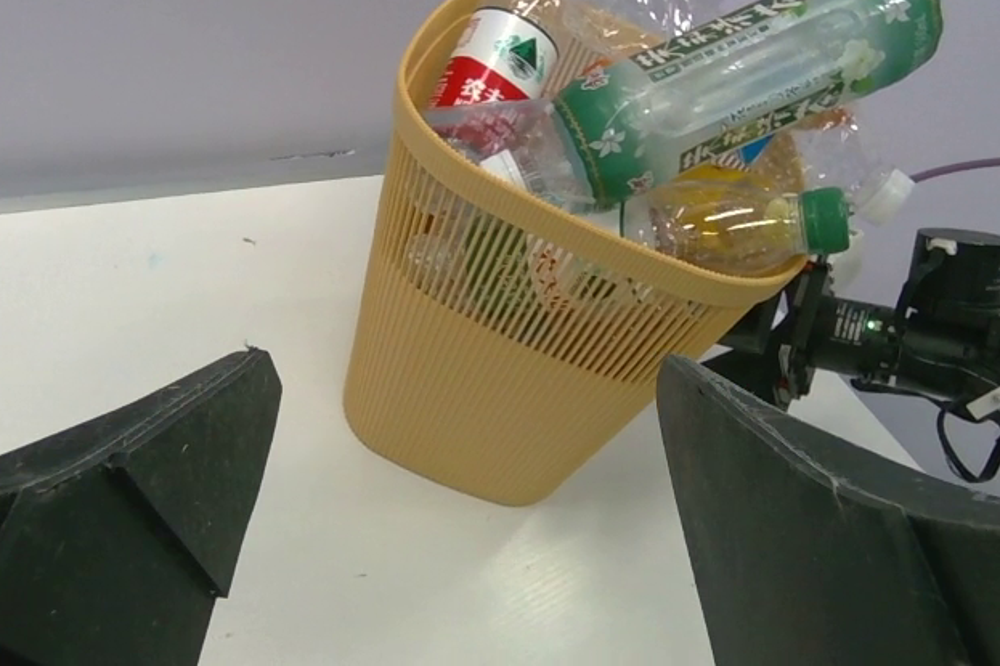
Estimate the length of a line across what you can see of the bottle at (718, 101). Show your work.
Real span ≈ 6.1 cm
Endpoints: (688, 32), (738, 145)
Apparent span = sqrt((738 - 688)^2 + (145 - 32)^2) = 124 px
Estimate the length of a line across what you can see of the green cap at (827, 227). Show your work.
Real span ≈ 3.4 cm
Endpoints: (820, 190), (832, 253)
Apparent span = sqrt((832 - 820)^2 + (253 - 190)^2) = 64 px
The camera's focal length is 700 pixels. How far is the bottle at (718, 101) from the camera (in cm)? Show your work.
Depth = focal length * real span / apparent span = 700 * 6.1 / 124 = 34.4 cm
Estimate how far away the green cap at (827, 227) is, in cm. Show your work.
Depth = focal length * real span / apparent span = 700 * 3.4 / 64 = 37.2 cm
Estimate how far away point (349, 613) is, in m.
0.46
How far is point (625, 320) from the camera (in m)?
0.37
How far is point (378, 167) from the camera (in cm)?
78.4
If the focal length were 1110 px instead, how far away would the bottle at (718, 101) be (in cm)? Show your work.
Depth = focal length * real span / apparent span = 1110 * 6.1 / 124 = 54.6 cm
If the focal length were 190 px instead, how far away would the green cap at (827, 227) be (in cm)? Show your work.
Depth = focal length * real span / apparent span = 190 * 3.4 / 64 = 10.1 cm
